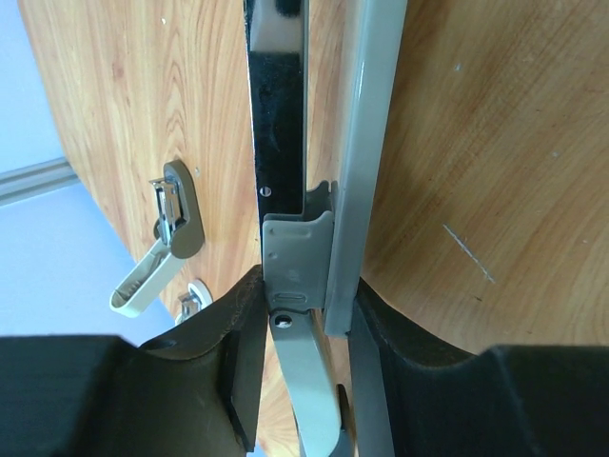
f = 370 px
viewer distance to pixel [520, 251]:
10.1 cm
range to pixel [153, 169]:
29.4 cm
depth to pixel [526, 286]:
10.4 cm
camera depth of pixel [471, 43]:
8.9 cm
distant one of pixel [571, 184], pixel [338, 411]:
pixel [338, 411]
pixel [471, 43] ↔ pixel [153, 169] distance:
26.2 cm
